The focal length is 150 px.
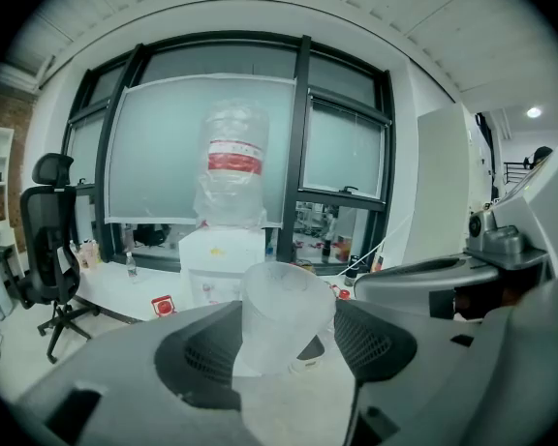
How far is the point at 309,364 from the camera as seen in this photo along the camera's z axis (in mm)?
479

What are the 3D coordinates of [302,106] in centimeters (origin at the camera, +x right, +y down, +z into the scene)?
(16.2, -86.8, 92.3)

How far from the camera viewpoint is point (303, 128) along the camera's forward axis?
3.159ft

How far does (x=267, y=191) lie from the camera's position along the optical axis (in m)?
1.074

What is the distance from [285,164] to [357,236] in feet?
3.621

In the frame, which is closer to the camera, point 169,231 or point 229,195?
point 229,195

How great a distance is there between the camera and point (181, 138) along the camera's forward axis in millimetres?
913

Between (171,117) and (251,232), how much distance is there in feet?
3.817

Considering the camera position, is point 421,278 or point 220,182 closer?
point 421,278

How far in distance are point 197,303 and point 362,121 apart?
1.742 metres

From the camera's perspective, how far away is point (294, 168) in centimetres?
99.6

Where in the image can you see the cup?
[281, 313]

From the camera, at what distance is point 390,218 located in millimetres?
1114

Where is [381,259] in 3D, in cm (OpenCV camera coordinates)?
(76.9, 27.4, 93.4)

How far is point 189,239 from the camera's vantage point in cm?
46.0

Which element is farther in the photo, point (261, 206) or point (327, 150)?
point (327, 150)

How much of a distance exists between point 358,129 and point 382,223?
895 millimetres

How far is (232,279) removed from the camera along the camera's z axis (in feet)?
1.594
